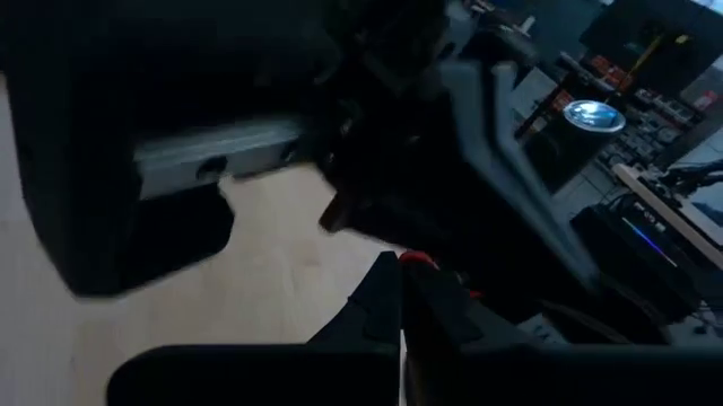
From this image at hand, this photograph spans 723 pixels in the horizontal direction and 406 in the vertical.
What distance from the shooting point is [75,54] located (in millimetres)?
40

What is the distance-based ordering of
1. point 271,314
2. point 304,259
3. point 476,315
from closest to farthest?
point 476,315 → point 271,314 → point 304,259

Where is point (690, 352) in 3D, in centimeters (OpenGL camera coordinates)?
(3.1, -1.4, -3.5)

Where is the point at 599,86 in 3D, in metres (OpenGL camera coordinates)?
(1.390, 0.704, -2.155)

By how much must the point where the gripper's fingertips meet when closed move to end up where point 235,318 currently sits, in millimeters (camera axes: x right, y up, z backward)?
(-120, -78, -200)

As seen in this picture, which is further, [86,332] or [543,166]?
[543,166]

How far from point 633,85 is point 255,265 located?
2.384 m

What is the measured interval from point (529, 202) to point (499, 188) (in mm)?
12

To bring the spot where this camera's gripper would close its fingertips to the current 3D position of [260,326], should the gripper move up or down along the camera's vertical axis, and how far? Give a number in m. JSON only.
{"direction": "down", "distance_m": 0.087}

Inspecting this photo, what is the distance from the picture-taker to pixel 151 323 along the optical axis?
0.900 feet

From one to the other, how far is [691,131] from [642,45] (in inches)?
93.36

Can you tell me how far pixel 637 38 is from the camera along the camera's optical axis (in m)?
1.988

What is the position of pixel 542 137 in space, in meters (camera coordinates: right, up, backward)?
(0.408, 0.156, -0.836)

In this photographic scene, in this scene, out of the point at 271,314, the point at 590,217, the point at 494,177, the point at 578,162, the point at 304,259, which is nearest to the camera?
the point at 494,177

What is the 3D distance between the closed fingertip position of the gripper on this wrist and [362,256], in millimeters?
334

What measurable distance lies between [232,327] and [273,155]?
0.269 metres

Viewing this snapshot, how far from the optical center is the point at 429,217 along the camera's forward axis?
0.342 ft

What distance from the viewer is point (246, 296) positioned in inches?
12.94

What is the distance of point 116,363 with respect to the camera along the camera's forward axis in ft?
0.808

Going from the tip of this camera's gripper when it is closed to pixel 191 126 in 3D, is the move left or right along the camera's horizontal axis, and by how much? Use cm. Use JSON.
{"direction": "left", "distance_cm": 3.9}

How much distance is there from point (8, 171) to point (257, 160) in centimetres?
35.4

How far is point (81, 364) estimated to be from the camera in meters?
0.237

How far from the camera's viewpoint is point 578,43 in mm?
2340

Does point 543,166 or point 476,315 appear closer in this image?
point 476,315

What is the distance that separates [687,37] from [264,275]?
93.73 inches

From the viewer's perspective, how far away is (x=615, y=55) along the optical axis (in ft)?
6.901

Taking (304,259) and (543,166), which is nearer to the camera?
(304,259)
